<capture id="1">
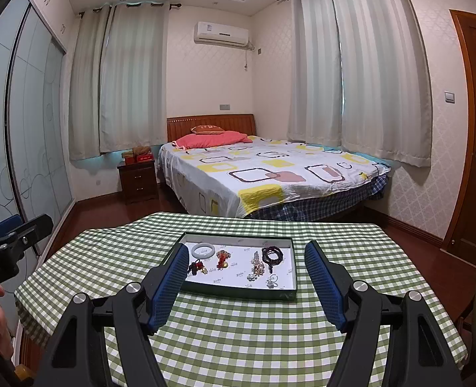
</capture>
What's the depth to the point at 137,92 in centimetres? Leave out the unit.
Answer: 212
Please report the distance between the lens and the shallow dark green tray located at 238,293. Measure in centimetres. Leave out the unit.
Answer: 40
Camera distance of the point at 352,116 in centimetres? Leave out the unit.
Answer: 157
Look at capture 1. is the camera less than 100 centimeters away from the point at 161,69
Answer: no
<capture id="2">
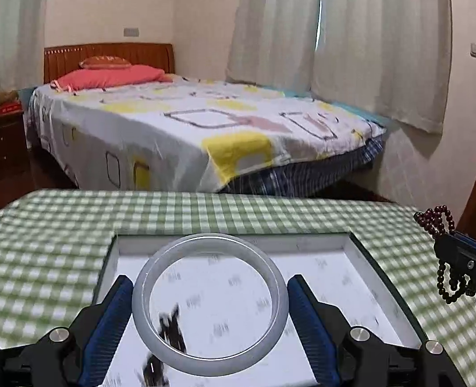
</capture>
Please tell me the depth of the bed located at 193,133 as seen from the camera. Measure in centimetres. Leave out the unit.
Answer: 62
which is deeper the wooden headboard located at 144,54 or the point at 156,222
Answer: wooden headboard located at 144,54
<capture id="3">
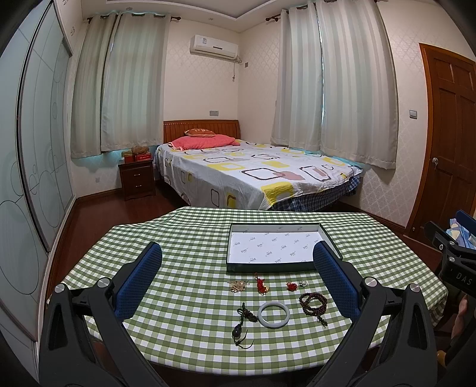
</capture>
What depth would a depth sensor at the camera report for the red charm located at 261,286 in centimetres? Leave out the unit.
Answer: 39
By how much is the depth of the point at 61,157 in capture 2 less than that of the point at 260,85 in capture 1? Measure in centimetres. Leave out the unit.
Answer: 156
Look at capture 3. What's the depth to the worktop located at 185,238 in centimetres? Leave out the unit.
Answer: 59
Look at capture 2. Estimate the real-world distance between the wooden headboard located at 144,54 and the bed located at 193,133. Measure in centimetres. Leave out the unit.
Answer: 230
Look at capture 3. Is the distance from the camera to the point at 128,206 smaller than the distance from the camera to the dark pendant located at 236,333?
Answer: no
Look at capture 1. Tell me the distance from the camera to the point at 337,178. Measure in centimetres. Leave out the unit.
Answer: 116
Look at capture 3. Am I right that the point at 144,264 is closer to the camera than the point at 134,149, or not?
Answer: yes
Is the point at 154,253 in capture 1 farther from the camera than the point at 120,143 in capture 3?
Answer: no
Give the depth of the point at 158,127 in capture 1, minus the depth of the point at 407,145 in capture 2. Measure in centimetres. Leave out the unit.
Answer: 90
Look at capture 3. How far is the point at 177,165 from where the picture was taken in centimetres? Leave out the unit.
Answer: 171
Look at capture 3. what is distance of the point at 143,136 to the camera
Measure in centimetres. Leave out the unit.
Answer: 217
